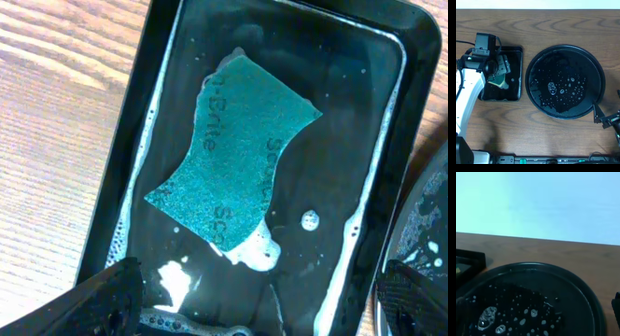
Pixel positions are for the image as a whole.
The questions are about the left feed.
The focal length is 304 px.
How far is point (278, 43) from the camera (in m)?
0.227
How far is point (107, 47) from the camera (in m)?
0.222
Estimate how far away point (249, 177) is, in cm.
20.3
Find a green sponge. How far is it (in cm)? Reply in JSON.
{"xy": [236, 153], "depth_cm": 20.1}
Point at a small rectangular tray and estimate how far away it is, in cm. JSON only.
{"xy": [353, 121], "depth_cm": 23.4}
